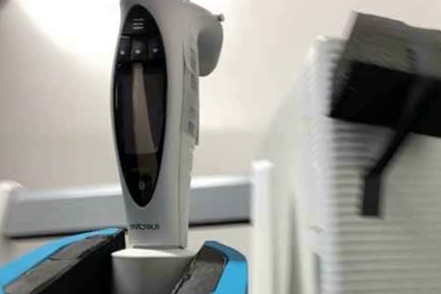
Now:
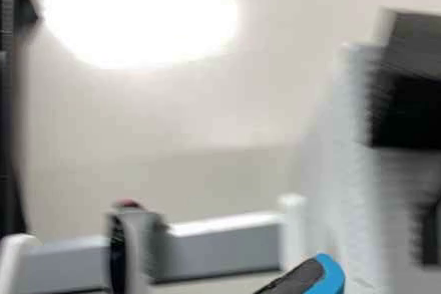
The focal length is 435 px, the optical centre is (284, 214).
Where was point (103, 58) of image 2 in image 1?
[76, 30]
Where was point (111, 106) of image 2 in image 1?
[82, 78]
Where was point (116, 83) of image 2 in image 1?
[88, 56]
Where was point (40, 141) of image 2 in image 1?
[5, 107]
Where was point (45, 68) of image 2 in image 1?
[15, 34]
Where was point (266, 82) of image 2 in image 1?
[238, 69]
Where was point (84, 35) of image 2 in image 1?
[58, 5]
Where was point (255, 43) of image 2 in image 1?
[230, 31]
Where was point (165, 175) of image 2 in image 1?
hidden
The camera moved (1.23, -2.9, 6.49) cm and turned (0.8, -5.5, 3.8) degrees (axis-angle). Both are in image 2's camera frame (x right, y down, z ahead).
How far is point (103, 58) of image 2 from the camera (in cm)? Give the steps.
Match in image 1: (76, 30)
Lens distortion: too large to triangulate
Depth by eye ≈ 121.3 cm
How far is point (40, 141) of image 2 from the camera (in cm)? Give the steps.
Match in image 1: (5, 107)
Lens distortion: too large to triangulate
Depth by eye ≈ 121.0 cm
